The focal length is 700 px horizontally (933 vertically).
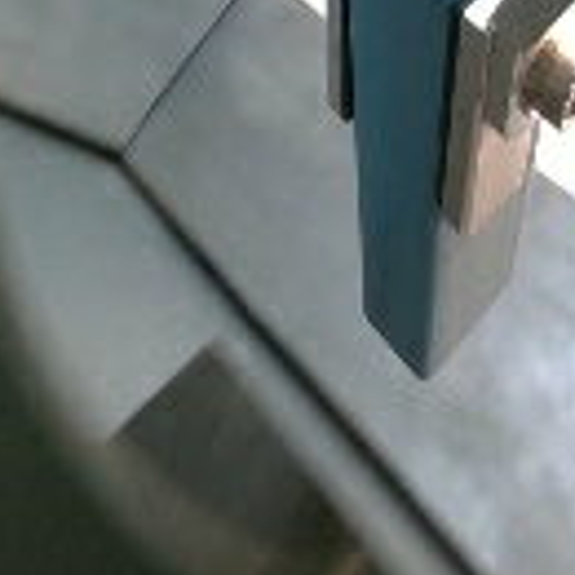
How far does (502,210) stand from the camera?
6.39 inches

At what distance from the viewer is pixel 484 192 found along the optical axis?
13.6 cm

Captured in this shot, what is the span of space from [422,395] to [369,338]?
40mm

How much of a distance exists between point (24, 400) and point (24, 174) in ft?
0.93

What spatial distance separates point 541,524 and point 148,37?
37.1 cm

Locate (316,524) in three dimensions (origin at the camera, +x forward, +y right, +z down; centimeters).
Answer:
(19.7, 0.9, 5.0)

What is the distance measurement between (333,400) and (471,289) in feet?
0.60

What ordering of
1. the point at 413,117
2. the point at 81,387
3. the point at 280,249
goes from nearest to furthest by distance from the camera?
1. the point at 413,117
2. the point at 81,387
3. the point at 280,249

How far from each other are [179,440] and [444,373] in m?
0.18

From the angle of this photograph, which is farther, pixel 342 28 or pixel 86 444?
pixel 342 28

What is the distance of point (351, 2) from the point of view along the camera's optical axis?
0.431ft

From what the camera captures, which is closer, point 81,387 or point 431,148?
point 431,148

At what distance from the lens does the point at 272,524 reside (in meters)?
0.20

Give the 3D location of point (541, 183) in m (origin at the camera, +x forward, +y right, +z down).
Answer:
(0.426, 0.163, -0.050)

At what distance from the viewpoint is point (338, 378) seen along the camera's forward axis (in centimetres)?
36.0

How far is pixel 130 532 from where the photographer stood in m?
0.10

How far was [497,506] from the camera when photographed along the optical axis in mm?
309

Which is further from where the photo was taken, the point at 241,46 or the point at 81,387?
the point at 241,46

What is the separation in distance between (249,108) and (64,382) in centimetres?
28.3

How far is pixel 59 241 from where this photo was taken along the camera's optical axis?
0.34 metres

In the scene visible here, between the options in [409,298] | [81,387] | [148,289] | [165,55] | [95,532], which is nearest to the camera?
[95,532]

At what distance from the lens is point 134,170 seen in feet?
1.58

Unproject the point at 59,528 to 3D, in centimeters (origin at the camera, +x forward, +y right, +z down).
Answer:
(11.1, -3.4, 2.8)
